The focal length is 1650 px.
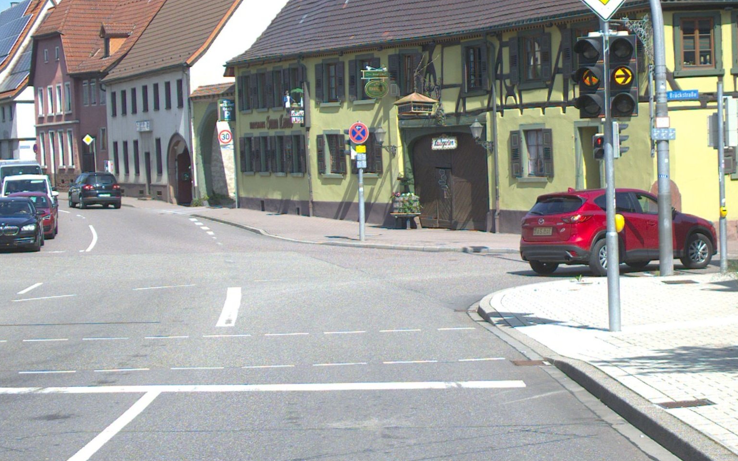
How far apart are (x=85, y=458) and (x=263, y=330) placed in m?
10.7

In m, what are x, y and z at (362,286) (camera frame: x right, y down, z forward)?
(-0.12, 1.01, 30.04)

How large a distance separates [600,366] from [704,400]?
3005 mm

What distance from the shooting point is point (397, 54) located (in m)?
55.5

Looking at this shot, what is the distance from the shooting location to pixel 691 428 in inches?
403

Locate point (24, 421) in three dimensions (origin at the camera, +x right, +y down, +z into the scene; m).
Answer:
(-2.55, 1.40, 12.25)

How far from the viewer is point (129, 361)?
1687 centimetres

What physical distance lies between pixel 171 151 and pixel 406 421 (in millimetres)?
68433

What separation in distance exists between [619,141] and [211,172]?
3080 centimetres

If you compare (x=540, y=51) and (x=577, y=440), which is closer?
(x=577, y=440)

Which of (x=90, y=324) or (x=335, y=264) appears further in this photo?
(x=335, y=264)

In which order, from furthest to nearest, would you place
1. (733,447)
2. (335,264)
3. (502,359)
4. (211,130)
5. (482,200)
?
(211,130) → (482,200) → (335,264) → (502,359) → (733,447)

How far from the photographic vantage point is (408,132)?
55.0 meters

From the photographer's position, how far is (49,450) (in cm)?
1062

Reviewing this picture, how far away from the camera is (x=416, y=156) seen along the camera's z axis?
5448 cm

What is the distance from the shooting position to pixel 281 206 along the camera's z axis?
214ft

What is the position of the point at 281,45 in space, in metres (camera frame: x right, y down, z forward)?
(-3.46, -7.31, 65.72)

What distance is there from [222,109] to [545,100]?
25860 millimetres

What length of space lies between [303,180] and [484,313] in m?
39.5

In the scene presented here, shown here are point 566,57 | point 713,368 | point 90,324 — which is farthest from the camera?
point 566,57

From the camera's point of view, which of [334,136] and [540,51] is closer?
[540,51]

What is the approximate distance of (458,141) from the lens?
172 ft

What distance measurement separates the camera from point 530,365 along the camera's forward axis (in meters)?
15.8
